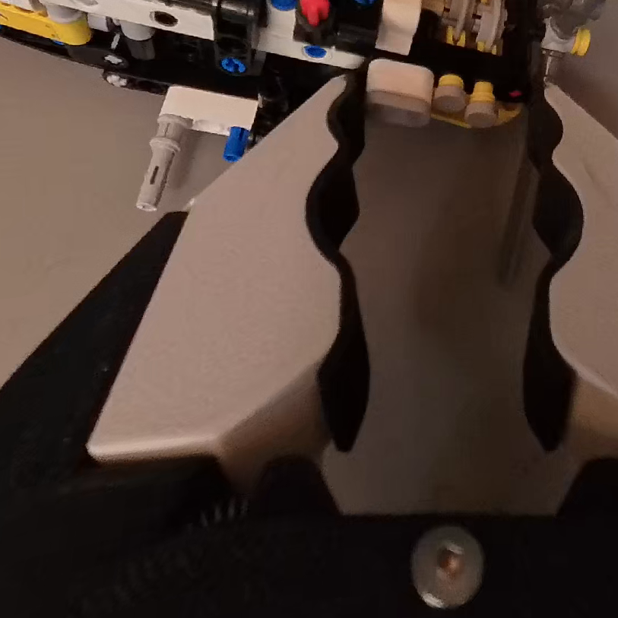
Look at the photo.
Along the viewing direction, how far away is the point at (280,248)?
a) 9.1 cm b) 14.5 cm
a)
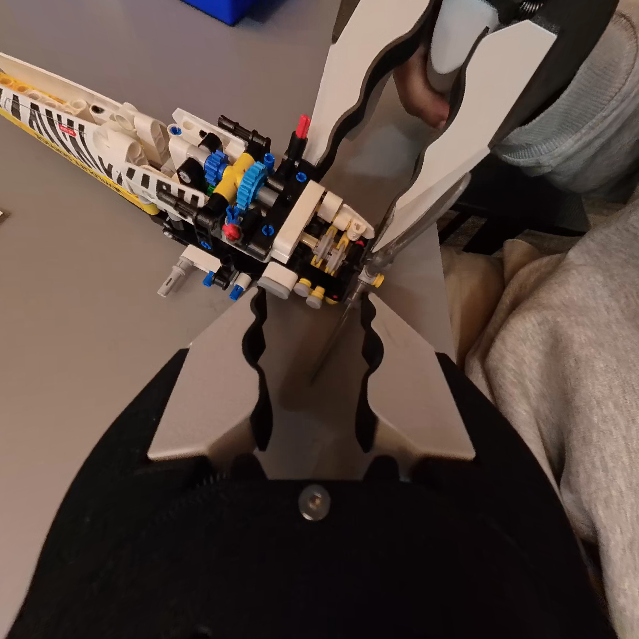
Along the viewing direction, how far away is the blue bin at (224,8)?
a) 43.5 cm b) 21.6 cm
b)
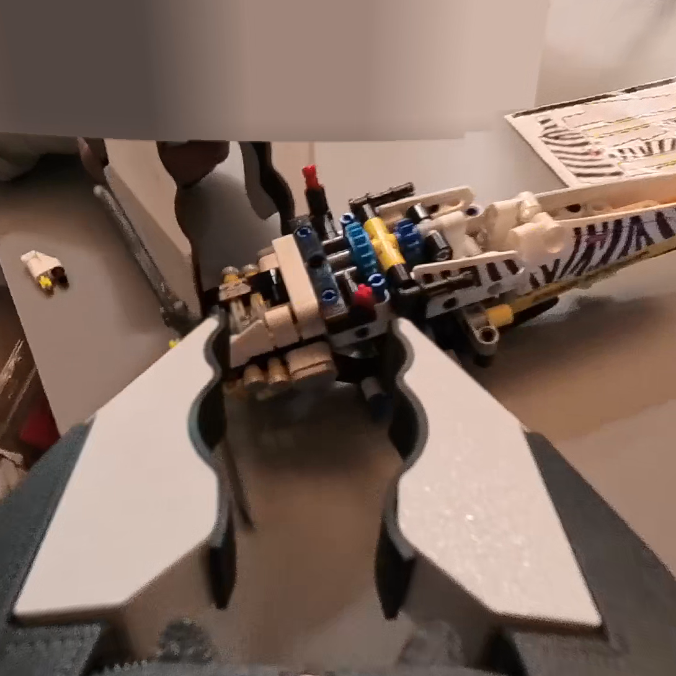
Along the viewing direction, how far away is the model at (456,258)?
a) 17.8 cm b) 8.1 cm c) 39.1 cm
a)
